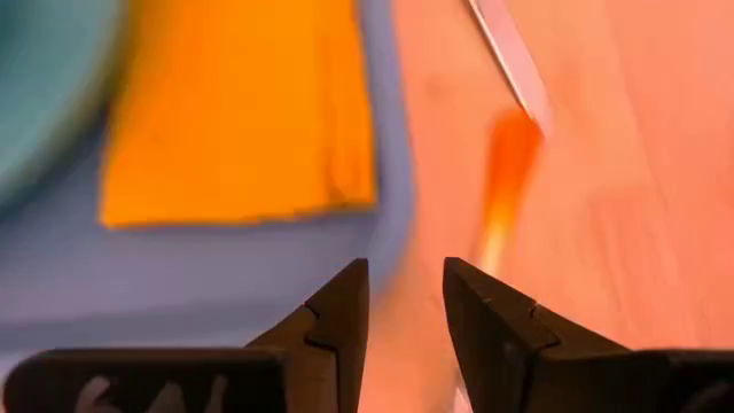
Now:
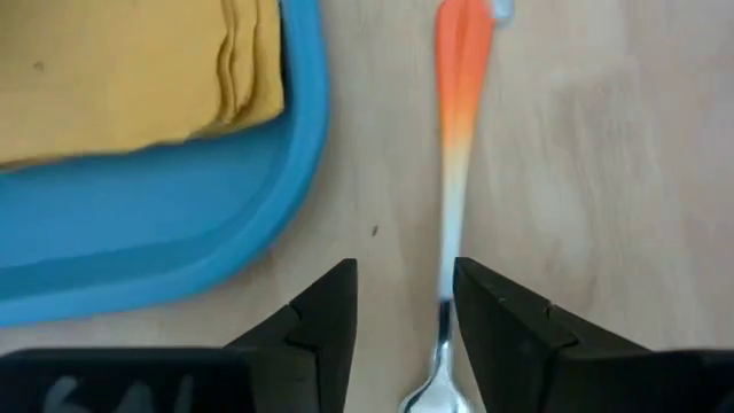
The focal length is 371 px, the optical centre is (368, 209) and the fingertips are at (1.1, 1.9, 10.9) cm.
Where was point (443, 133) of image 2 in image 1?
[487, 222]
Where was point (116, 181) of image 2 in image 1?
[214, 245]
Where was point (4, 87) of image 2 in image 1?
[126, 156]
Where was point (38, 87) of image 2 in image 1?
[155, 158]
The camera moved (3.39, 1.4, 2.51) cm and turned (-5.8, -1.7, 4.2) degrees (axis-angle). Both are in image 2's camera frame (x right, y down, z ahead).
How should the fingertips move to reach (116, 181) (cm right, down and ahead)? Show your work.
In image 1: (214, 245)
Lens distortion: small
With the camera's turn undone = (214, 245) rotated by (5.8, 1.7, -4.2) degrees = (229, 218)
Parallax in x = 229 − 116 = 113 px
Pixels from centre = 229 − 368 = -139 px
Depth = (focal length × move right − pixels from centre × move ahead) / parallax = (371 × 3.39 − (-139) × 2.51) / 113 = (1257.69 − (-348.89)) / 113 = 1606.58 / 113 = 14.2 cm
Right of the camera ≈ -9.8 cm
Down from the camera ≈ -1.1 cm
From the fingertips = (right, down, depth) − fingertips = (-9.8, -1.1, 14.2) − (1.1, 1.9, 10.9) = (-10.9, -3.0, 3.3) cm
Between the fingers? no
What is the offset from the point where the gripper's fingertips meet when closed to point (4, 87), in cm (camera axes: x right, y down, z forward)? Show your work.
In image 1: (126, 156)
Lens distortion: small
With the camera's turn undone = (126, 156) rotated by (5.8, 1.7, -4.2) degrees = (133, 136)
Parallax in x = 133 − 4 = 129 px
Pixels from centre = 133 − 368 = -235 px
Depth = (focal length × move right − pixels from centre × move ahead) / parallax = (371 × 3.39 − (-235) × 2.51) / 129 = (1257.69 − (-589.85)) / 129 = 1847.54 / 129 = 14.3 cm
Right of the camera ≈ -14.2 cm
Down from the camera ≈ -4.7 cm
From the fingertips = (right, down, depth) − fingertips = (-14.2, -4.7, 14.3) − (1.1, 1.9, 10.9) = (-15.3, -6.6, 3.4) cm
Between the fingers? no
